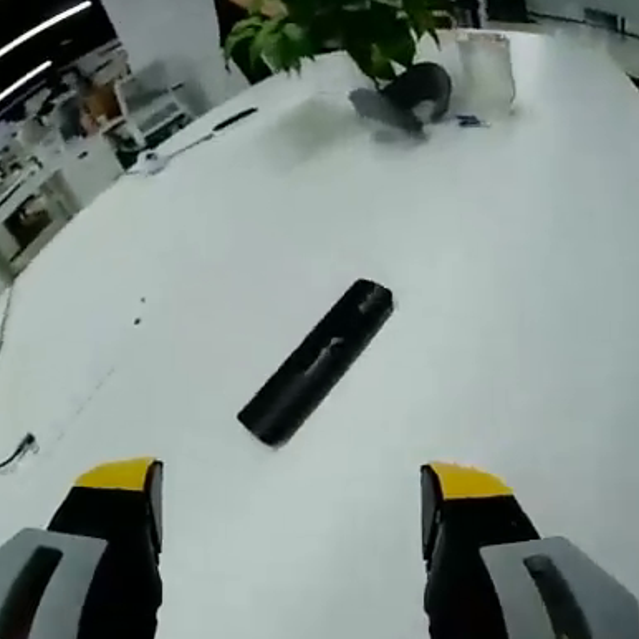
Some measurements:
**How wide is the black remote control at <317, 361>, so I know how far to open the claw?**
1.5 in

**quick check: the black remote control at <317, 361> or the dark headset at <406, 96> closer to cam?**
The black remote control

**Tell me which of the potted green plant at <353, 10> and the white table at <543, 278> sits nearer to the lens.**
The white table

